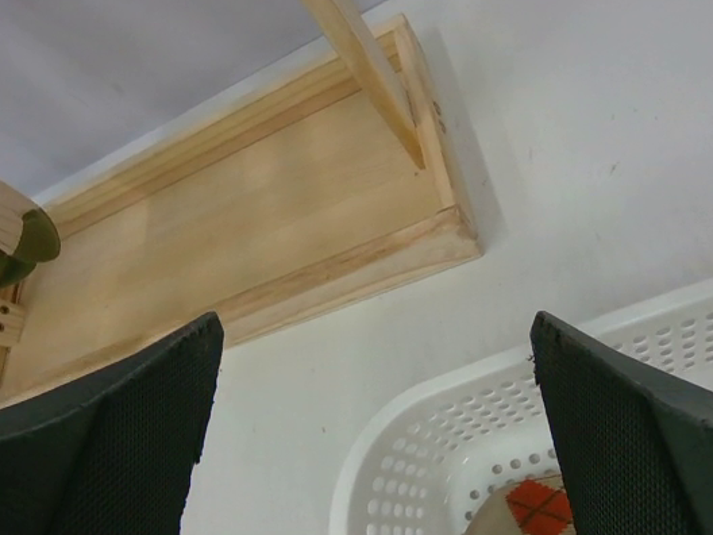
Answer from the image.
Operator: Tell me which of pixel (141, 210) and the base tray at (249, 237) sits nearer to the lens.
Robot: the base tray at (249, 237)
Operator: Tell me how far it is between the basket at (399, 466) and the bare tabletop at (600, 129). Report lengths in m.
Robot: 0.282 m
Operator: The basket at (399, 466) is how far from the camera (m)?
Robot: 0.299 m
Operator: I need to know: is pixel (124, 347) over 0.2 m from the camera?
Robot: yes
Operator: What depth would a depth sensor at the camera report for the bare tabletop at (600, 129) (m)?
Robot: 0.385 m
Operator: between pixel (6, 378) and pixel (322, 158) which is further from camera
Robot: pixel (6, 378)
